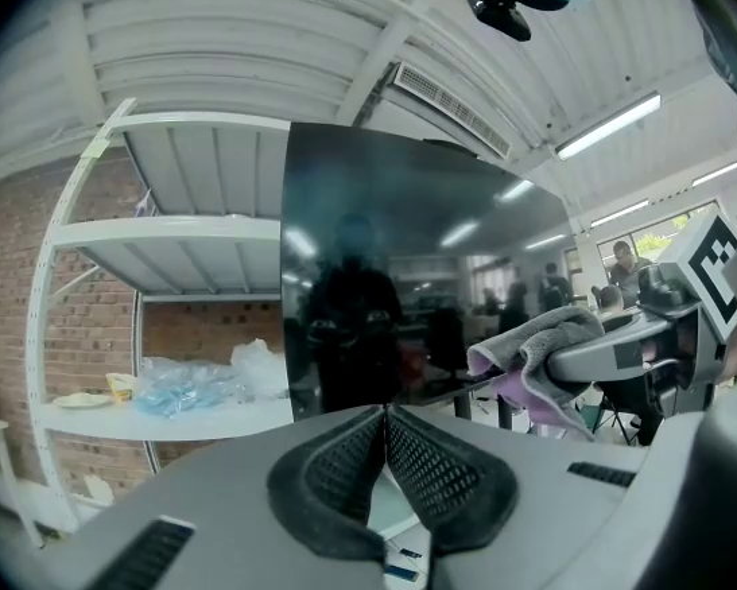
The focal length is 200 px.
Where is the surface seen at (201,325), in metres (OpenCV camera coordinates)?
(-0.845, 0.145, 0.874)

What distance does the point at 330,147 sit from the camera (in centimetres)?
45.0

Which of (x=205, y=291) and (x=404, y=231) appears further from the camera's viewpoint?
(x=205, y=291)

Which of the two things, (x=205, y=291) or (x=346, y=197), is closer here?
(x=346, y=197)

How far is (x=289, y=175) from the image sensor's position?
0.41 metres

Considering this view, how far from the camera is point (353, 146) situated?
467 mm

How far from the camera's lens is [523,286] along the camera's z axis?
55.9cm

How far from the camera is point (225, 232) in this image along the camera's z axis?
0.43 meters

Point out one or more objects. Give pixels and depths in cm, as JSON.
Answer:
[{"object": "screen", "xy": [412, 276], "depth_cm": 45.8}, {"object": "cloth", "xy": [547, 348], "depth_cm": 12.8}]

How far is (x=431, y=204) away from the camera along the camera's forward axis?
19.70 inches

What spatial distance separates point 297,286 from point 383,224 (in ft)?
0.77

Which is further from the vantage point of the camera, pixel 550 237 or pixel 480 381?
pixel 550 237

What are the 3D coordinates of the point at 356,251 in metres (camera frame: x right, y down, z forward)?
(-0.026, -0.093, 0.429)

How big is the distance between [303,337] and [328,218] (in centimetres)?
25.0

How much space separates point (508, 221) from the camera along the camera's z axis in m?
0.58

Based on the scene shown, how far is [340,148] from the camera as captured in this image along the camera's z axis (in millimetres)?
455

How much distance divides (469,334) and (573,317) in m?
0.37

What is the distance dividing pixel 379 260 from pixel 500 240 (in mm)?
417
